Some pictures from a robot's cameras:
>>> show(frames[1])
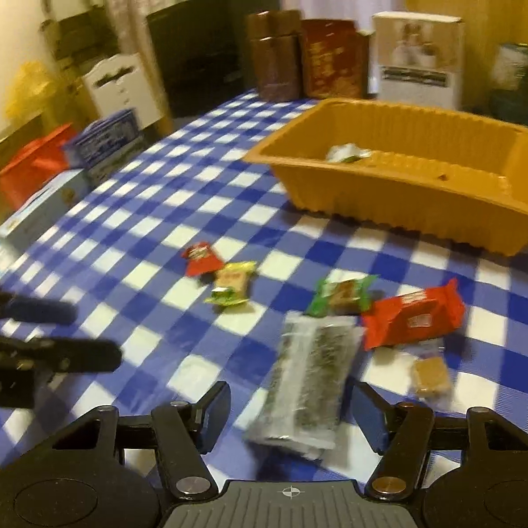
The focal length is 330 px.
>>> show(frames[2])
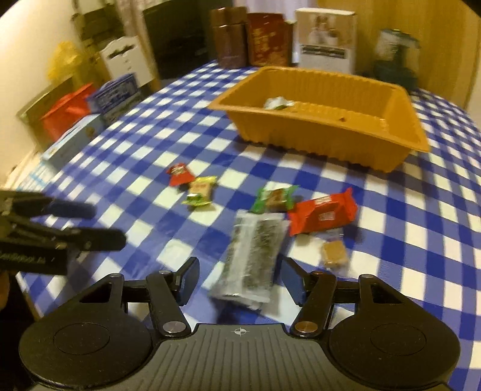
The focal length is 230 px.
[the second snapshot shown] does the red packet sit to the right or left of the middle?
right
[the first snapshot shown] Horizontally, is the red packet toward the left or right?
right
